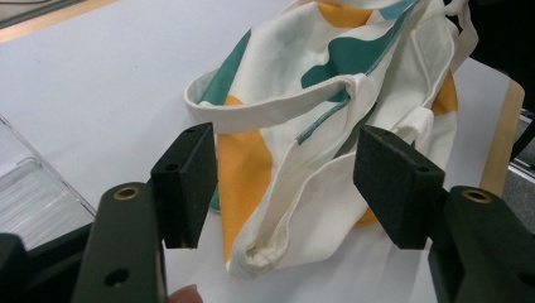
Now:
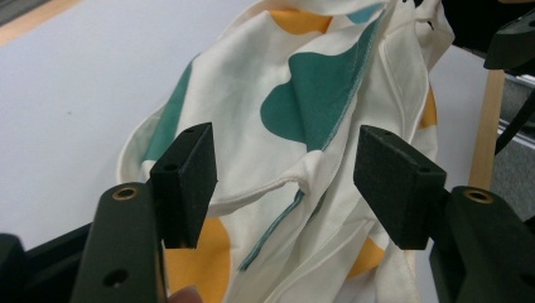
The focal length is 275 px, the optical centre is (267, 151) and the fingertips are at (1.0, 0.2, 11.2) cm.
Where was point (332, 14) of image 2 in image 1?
[372, 8]
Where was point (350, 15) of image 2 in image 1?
[386, 13]
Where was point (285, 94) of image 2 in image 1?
[323, 71]
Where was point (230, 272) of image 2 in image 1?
[268, 188]
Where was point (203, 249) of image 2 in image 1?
[251, 163]
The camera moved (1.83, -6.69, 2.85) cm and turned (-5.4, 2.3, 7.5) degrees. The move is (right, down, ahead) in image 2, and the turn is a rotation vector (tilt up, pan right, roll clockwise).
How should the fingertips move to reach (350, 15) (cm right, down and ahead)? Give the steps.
Match in image 1: (386, 13)
Lens distortion: small
With the camera's turn undone = (386, 13) rotated by (5.4, -2.3, -7.5) degrees = (358, -33)
Shift in y = -33 - 15 = -48 px
Pixels from centre = -33 - 151 = -184 px
Depth = (focal length * move down - pixels from centre * move ahead) / shift = (275 * (-6.69) - (-184) * 2.85) / (-48) = (-1839.75 - (-524.4)) / (-48) = -1315.35 / (-48) = 27.4 cm
Right of the camera = (x - centre x) * depth / focal length = (350 - 267) * 27.4 / 275 = 8.3 cm
Down from the camera = (y - centre y) * depth / focal length = (15 - 151) * 27.4 / 275 = -13.6 cm
From the fingertips = (right, down, depth) - fingertips = (8.3, -13.6, 27.4) - (1.0, 0.2, 11.2) = (7.3, -13.8, 16.2) cm
Would the fingertips close on that exact spot? no
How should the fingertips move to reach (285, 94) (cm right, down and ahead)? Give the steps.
Match in image 1: (323, 71)
Lens distortion: small
With the camera's turn undone = (323, 71) rotated by (5.4, -2.3, -7.5) degrees = (300, 37)
Shift in y = 37 - 94 = -57 px
Pixels from centre = 37 - 151 = -114 px
Depth = (focal length * move down - pixels from centre * move ahead) / shift = (275 * (-6.69) - (-114) * 2.85) / (-57) = (-1839.75 - (-324.9)) / (-57) = -1514.85 / (-57) = 26.6 cm
Right of the camera = (x - centre x) * depth / focal length = (285 - 267) * 26.6 / 275 = 1.7 cm
Down from the camera = (y - centre y) * depth / focal length = (94 - 151) * 26.6 / 275 = -5.5 cm
From the fingertips = (right, down, depth) - fingertips = (1.7, -5.5, 26.6) - (1.0, 0.2, 11.2) = (0.7, -5.7, 15.4) cm
Would the fingertips close on that exact spot? no
